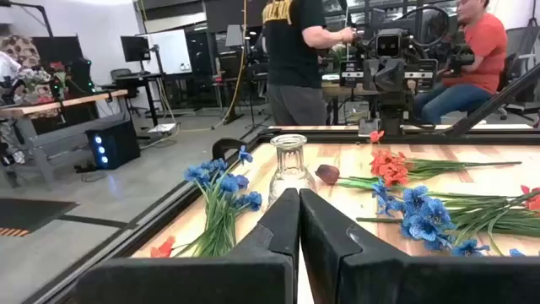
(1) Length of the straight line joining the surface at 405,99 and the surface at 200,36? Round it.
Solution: Around 521 cm.
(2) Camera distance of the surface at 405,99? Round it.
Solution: Around 66 cm.
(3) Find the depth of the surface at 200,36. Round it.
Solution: Around 512 cm.
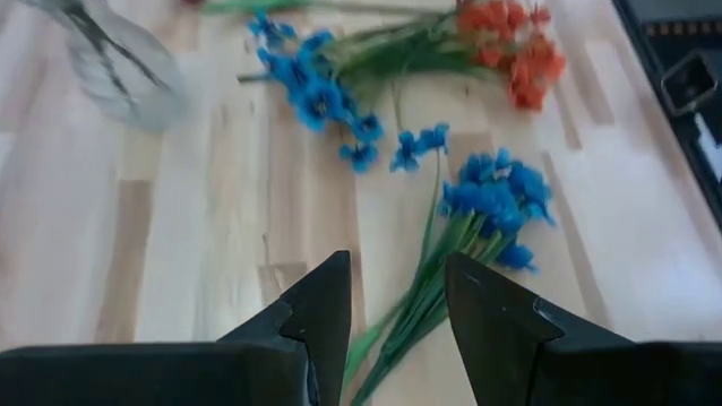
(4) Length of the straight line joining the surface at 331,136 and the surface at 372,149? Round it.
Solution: Around 5 cm.
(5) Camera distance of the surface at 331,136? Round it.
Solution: Around 35 cm.
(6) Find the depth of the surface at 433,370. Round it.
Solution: Around 27 cm.
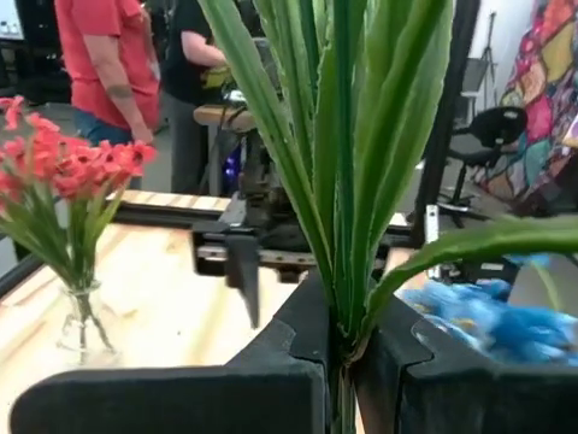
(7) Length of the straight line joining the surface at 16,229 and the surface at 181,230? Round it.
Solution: Around 49 cm.
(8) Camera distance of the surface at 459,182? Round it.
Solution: Around 313 cm.
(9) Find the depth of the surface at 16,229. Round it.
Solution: Around 39 cm.
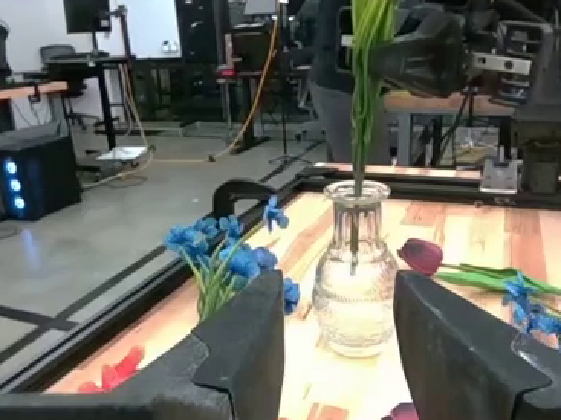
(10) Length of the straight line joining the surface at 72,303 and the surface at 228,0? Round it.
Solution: Around 388 cm.
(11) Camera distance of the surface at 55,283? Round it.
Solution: Around 252 cm.
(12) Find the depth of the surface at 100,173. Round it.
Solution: Around 425 cm.
